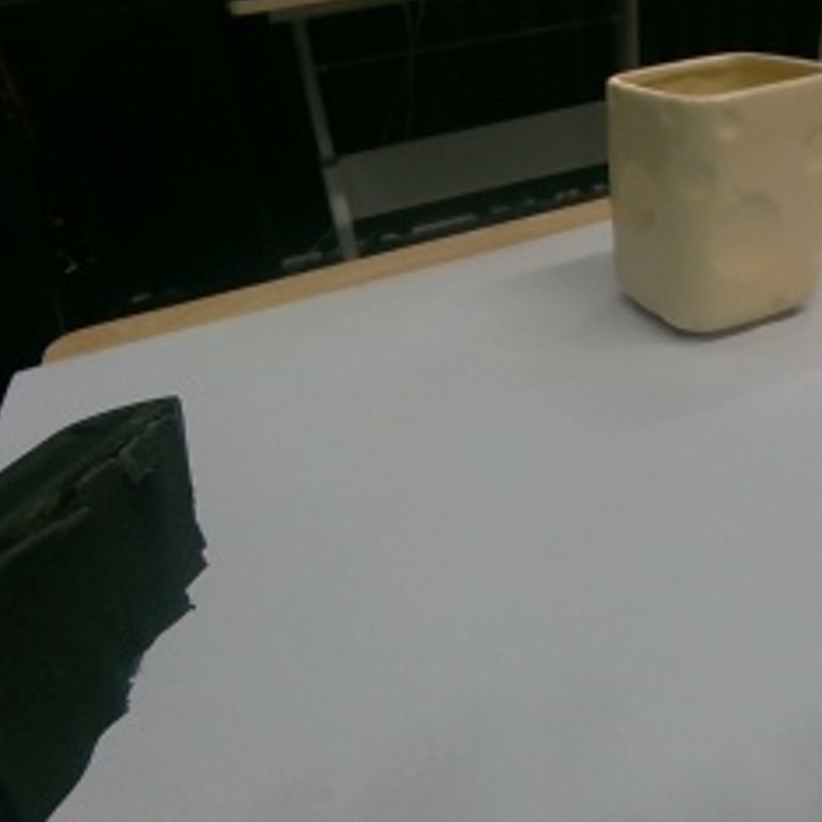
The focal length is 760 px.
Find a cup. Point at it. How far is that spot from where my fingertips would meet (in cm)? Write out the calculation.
Where the fingertips would meet: at (561, 453), depth ≈ 11.4 cm
Cup: at (722, 117), depth ≈ 30.4 cm
Forward = object depth − fingertip depth = 30.4 − 11.4 = 19.0 cm
Right of the fingertips ≈ 8.1 cm
Down from the fingertips ≈ -12.2 cm
Total distance = √(forward² + right² + down²) = √(19.0² + 8.1² + (-12.2)²) = 24.0 cm
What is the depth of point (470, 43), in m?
1.731
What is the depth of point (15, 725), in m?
0.061
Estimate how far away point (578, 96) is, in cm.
188.2
